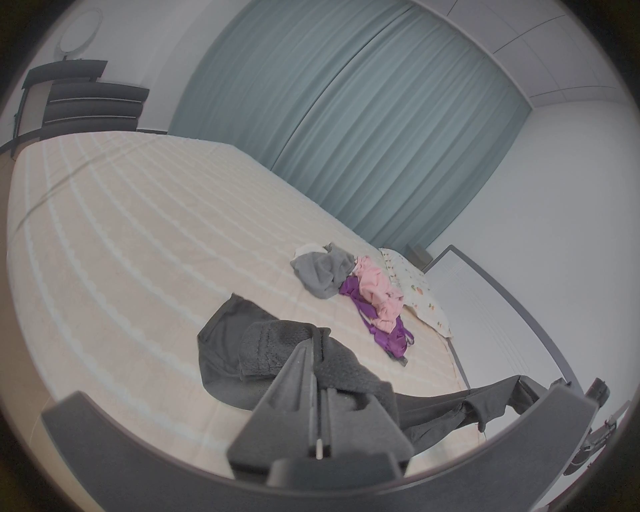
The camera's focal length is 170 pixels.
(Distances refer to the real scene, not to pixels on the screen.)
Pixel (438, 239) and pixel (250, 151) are 6.7 ft apart.
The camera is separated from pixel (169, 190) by 1.3 ft.
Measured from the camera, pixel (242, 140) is 4.7 ft away.
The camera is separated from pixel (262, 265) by 1.4 ft.
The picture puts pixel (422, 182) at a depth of 4.4 ft.
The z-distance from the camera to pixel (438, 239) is 4.9 ft.
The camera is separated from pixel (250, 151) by 4.8 ft.
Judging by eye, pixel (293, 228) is 2.3 ft from the camera.
